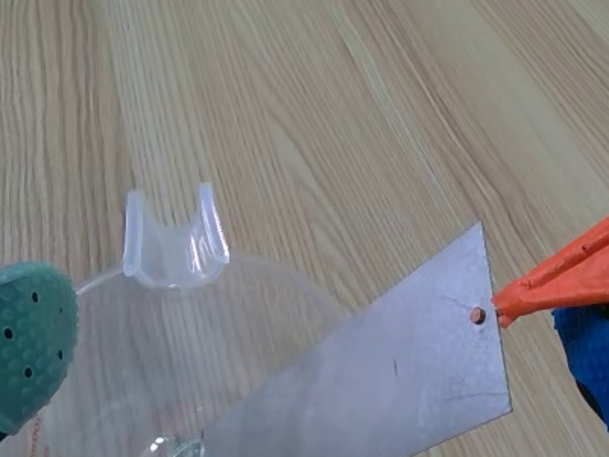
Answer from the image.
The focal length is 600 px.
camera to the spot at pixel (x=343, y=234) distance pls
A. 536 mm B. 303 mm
B
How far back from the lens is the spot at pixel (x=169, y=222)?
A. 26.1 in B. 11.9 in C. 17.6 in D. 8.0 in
B
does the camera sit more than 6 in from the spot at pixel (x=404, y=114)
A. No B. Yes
B
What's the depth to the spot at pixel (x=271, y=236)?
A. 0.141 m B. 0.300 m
B
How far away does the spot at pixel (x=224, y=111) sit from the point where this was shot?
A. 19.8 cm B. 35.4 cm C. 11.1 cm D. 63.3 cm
B
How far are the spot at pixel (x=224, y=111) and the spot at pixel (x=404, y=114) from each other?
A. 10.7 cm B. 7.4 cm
A
